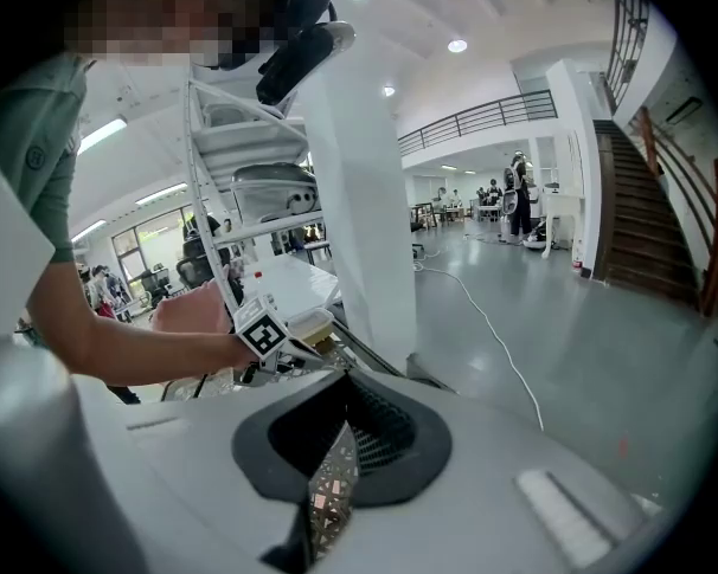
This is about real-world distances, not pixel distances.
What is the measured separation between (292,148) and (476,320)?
56.64 inches

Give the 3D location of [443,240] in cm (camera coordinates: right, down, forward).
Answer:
(140.6, -76.2, 276.7)

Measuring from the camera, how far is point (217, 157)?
1.966 feet

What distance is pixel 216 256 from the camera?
1.618 ft

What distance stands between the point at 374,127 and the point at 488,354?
1.052 m

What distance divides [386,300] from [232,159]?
1037mm

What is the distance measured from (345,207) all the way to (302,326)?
1.303 ft

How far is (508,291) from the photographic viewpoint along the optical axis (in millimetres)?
1134

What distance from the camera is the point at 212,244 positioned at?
1.574ft

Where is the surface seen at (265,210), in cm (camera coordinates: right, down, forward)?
(-36.9, -30.8, 62.8)

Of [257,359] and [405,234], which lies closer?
[257,359]

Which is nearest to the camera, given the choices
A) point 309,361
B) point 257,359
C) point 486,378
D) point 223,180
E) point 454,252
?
point 257,359

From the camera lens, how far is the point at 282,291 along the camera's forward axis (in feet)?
3.607

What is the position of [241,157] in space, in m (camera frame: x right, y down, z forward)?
(-0.607, -0.674, 0.697)

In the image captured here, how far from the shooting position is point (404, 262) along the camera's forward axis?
0.684 m

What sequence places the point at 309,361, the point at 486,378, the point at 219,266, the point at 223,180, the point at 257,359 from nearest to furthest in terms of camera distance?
the point at 257,359 < the point at 309,361 < the point at 219,266 < the point at 486,378 < the point at 223,180

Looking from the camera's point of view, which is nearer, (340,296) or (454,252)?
(340,296)

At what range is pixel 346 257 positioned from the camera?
63.5 cm

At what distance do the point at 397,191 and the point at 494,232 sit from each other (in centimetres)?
323.6

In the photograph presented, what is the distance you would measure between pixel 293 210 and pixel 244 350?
621 mm

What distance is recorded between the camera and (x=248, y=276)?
1688 mm

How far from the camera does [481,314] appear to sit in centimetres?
100.3

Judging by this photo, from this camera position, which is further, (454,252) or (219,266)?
(454,252)
